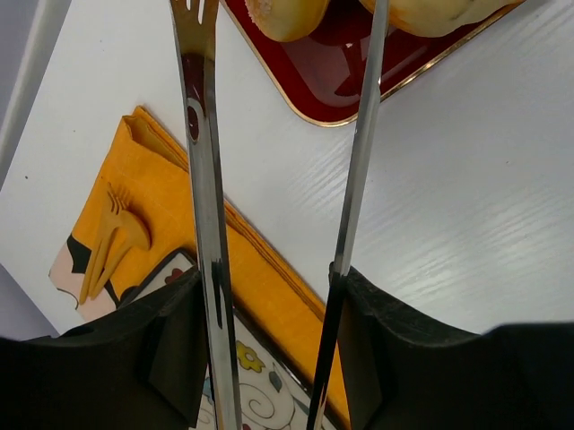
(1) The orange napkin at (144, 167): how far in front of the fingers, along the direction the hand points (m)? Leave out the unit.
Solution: 0.118
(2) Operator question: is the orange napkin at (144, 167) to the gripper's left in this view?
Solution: yes
